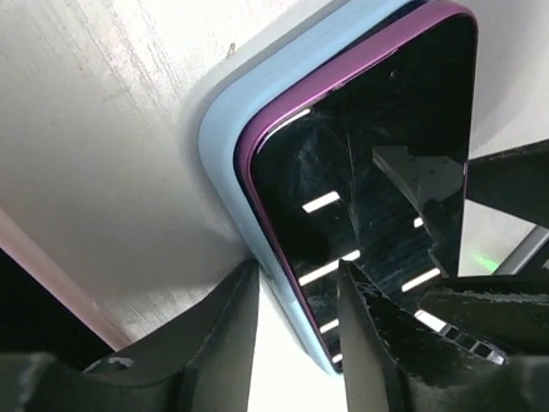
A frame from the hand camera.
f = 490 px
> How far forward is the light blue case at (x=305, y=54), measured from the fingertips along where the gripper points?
0.018 metres
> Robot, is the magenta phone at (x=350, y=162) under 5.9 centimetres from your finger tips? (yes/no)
yes
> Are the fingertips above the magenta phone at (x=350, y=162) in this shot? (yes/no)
no
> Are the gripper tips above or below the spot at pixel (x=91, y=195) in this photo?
below
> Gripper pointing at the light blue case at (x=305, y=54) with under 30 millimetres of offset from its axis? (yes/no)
no
